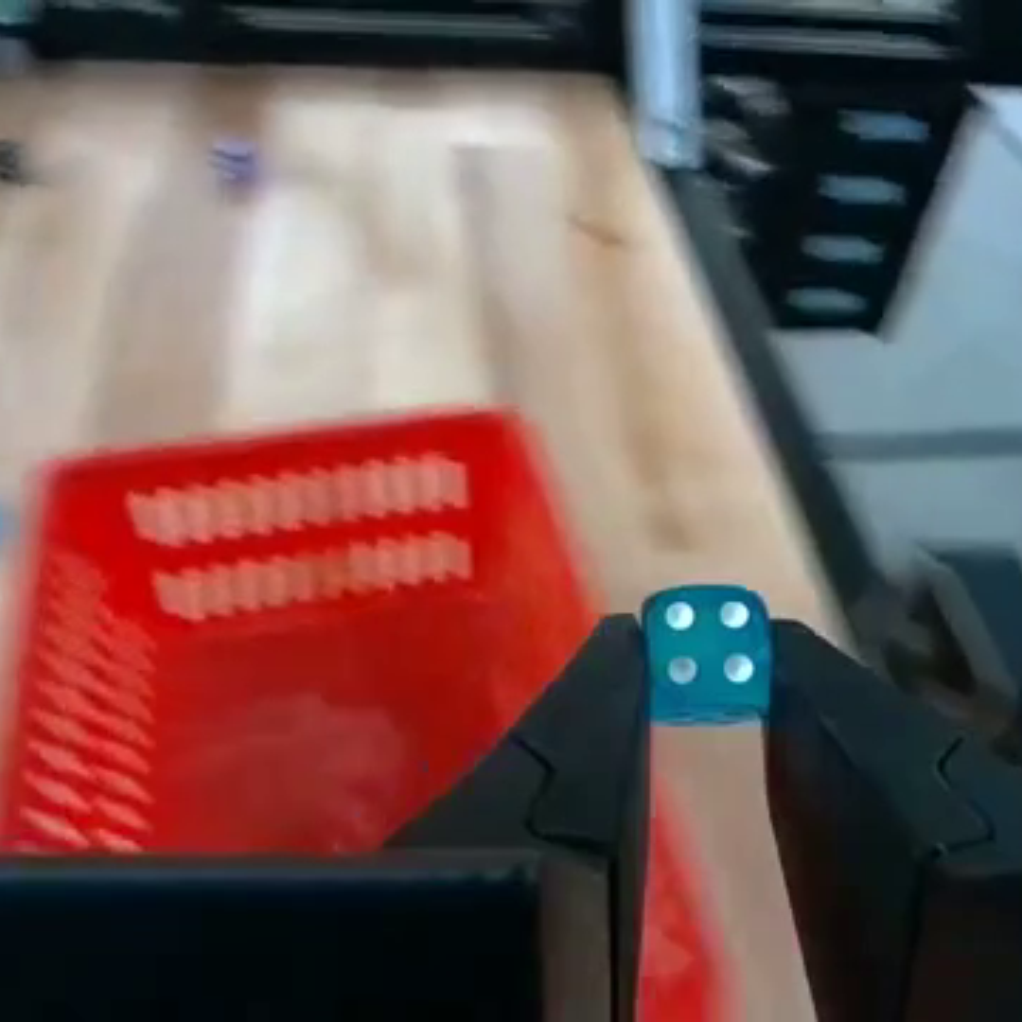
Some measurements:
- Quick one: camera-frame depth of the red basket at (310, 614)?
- 25.1 cm
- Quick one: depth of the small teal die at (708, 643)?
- 9.8 cm
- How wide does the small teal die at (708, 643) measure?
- 1.3 cm
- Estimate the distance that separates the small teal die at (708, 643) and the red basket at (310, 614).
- 18.0 cm
